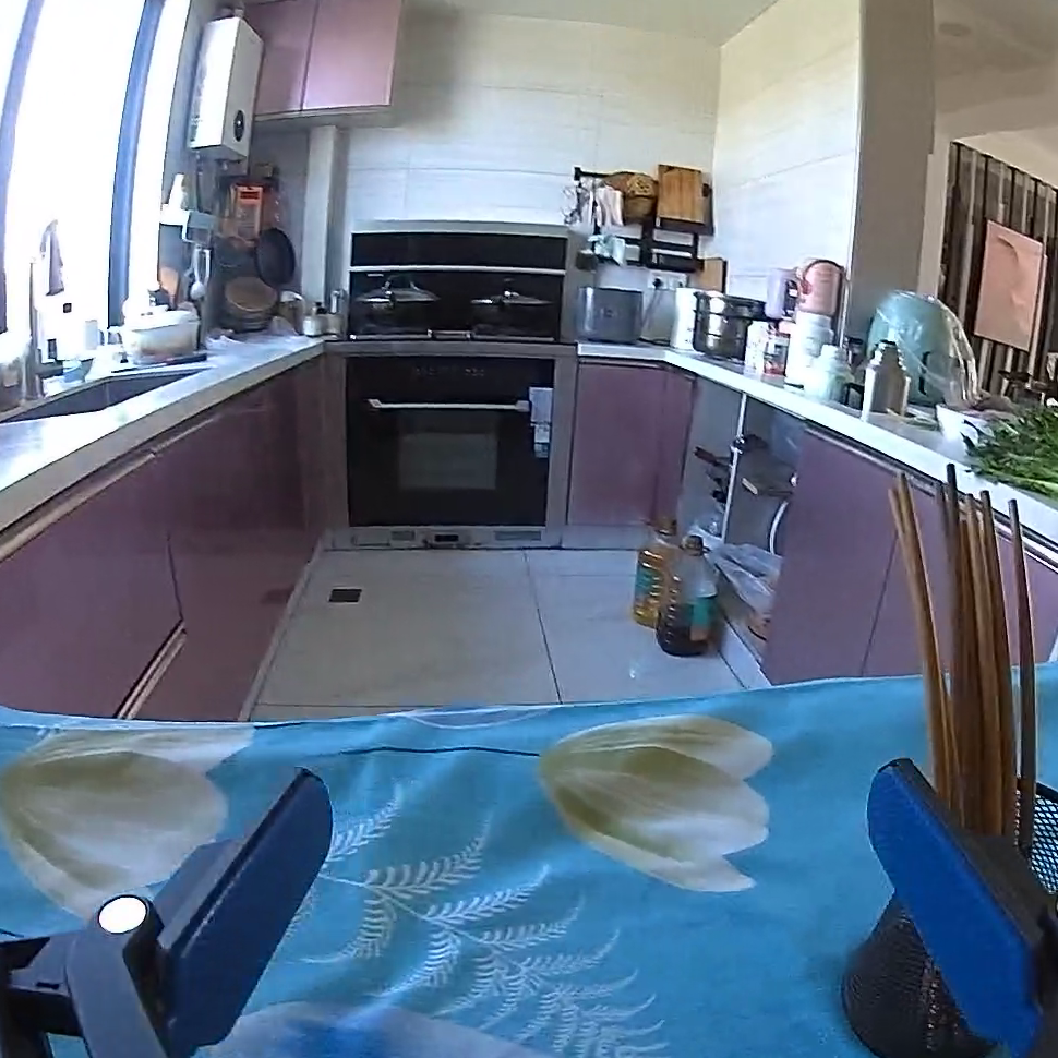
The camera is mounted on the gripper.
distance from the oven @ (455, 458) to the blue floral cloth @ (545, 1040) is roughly 2.3 meters
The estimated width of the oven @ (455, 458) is 0.8 meters.
